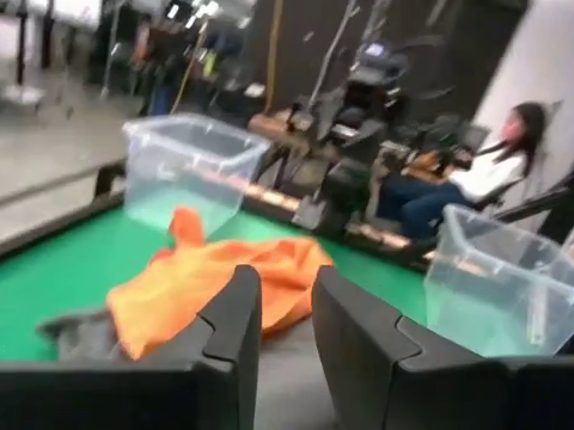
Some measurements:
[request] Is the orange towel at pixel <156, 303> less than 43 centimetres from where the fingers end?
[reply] yes
